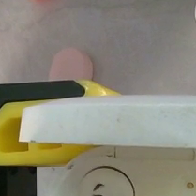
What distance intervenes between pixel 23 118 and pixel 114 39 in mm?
298

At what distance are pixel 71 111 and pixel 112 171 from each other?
3.4 cm

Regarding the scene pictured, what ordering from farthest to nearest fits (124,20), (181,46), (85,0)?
(85,0) → (124,20) → (181,46)

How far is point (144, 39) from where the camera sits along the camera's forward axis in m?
0.36

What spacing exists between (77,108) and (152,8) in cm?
30.5

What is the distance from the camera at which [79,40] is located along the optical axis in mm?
392

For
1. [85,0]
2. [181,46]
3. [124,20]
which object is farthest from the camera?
[85,0]

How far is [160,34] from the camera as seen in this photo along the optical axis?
0.35m

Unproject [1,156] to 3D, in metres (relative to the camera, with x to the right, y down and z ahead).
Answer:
(-0.029, 0.018, 0.111)

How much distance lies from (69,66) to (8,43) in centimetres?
10.8

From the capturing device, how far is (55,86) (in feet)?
0.37

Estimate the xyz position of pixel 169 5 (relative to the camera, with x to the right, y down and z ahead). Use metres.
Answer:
(0.067, -0.088, 0.350)

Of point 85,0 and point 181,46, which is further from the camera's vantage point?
point 85,0

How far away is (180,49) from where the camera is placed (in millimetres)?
340

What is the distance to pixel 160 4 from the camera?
355mm

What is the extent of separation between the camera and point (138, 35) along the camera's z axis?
1.187 ft

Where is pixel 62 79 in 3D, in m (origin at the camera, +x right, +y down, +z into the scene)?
(-0.037, -0.020, 0.382)

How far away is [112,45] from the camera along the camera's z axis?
37.4cm

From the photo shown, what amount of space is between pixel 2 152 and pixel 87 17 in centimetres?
29.9

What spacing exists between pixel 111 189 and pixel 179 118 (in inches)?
1.60

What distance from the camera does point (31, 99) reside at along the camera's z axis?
0.11 meters
